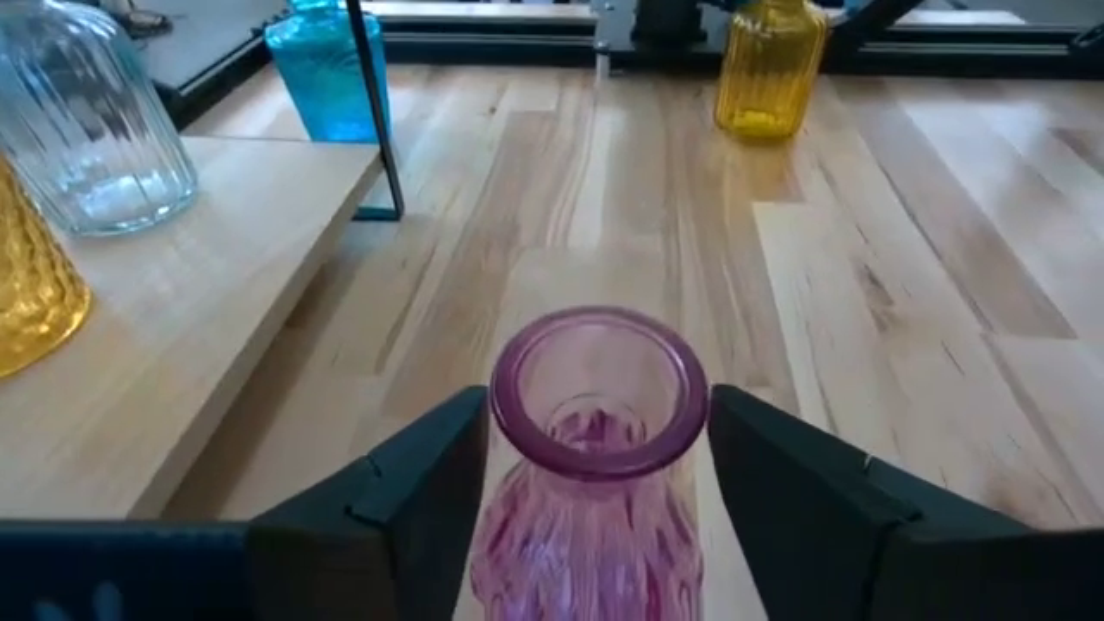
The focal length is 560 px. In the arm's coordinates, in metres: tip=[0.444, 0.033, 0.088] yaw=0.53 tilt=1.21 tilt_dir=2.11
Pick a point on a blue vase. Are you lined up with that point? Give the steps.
Blue vase: pixel (307, 40)
Spot straight below the gripper: (607, 412)
Gap right in the image ≈ -0.159 m
Gap up in the image ≈ 0.290 m
Image right, in the arm's axes = (cos(yaw), sin(yaw)) = (cos(0.53), sin(0.53)) = (0.863, 0.506)
Image up, in the arm's axes = (-sin(yaw), cos(yaw)) = (-0.506, 0.863)
Move = gap right · image right + gap up · image up = -0.159 · (0.863, 0.506) + 0.290 · (-0.506, 0.863) = (-0.284, 0.170) m
New position = tip + move = (0.444, 0.033) + (-0.284, 0.170) = (0.160, 0.203) m
Distance to move = √((-0.284)² + 0.170²) = 0.331 m
Lined up (within 0.02 m)? 0.331 ≥ 0.02, so no
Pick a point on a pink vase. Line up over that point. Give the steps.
Pink vase: pixel (583, 552)
Spot straight below the gripper: (607, 412)
Gap right in the image ≈ -0.006 m
Gap up in the image ≈ -0.023 m
Image right, in the arm's axes = (cos(yaw), sin(yaw)) = (cos(0.53), sin(0.53)) = (0.863, 0.506)
Image up, in the arm's axes = (-sin(yaw), cos(yaw)) = (-0.506, 0.863)
Move = gap right · image right + gap up · image up = -0.006 · (0.863, 0.506) + (-0.023) · (-0.506, 0.863) = (0.006, -0.023) m
New position = tip + move = (0.444, 0.033) + (0.006, -0.023) = (0.450, 0.010) m
Distance to move = √(0.006² + (-0.023)²) = 0.024 m
Lined up to begin with (within 0.02 m)? 0.024 ≥ 0.02, so no
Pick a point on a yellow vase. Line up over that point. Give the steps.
Yellow vase: pixel (765, 45)
Spot straight below the gripper: (607, 412)
Gap right in the image ≈ 0.122 m
Gap up in the image ≈ 0.304 m
Image right, in the arm's axes = (cos(yaw), sin(yaw)) = (cos(0.53), sin(0.53)) = (0.863, 0.506)
Image up, in the arm's axes = (-sin(yaw), cos(yaw)) = (-0.506, 0.863)
Move = gap right · image right + gap up · image up = 0.122 · (0.863, 0.506) + 0.304 · (-0.506, 0.863) = (-0.049, 0.324) m
New position = tip + move = (0.444, 0.033) + (-0.049, 0.324) = (0.395, 0.357) m
Distance to move = √((-0.049)² + 0.324²) = 0.328 m
Lined up to begin with (within 0.02 m)? 0.328 ≥ 0.02, so no
